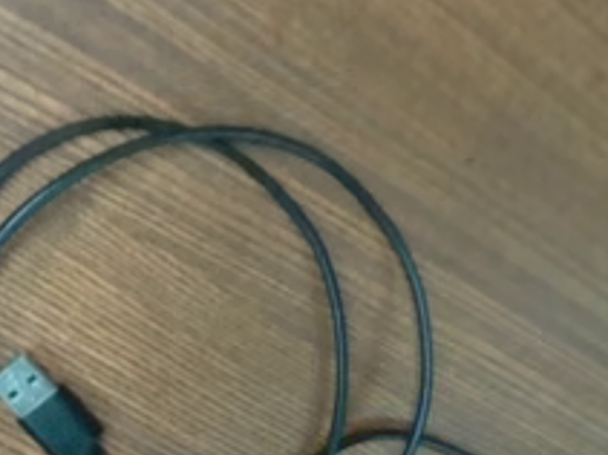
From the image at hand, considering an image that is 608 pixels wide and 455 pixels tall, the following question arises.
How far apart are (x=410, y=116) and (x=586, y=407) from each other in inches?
4.70

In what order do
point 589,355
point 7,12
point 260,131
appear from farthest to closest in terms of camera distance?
point 589,355
point 260,131
point 7,12

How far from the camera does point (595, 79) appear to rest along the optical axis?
0.308 meters

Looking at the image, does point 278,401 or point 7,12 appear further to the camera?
point 278,401

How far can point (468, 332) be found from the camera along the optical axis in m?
0.295

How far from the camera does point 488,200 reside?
0.967ft

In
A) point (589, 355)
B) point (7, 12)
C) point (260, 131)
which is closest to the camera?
point (7, 12)

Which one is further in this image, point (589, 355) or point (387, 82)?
point (589, 355)

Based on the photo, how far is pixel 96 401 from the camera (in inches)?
9.94

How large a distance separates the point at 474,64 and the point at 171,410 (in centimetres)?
13.8

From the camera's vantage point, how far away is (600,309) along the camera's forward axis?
0.314 meters

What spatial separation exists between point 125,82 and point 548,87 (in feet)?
0.442

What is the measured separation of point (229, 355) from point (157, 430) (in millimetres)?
29

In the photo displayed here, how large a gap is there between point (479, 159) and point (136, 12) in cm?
11.2

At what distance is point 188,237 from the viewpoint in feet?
0.851

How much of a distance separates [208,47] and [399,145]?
0.063 m

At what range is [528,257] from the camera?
30.2cm

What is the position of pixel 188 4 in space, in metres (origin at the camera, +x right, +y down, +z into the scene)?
(-0.030, -0.059, 0.256)

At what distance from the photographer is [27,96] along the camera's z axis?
0.796ft

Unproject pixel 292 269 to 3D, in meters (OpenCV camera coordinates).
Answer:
(-0.003, 0.012, 0.271)

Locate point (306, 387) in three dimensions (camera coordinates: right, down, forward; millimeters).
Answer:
(1, 48, 275)

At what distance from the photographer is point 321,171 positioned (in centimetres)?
27.3
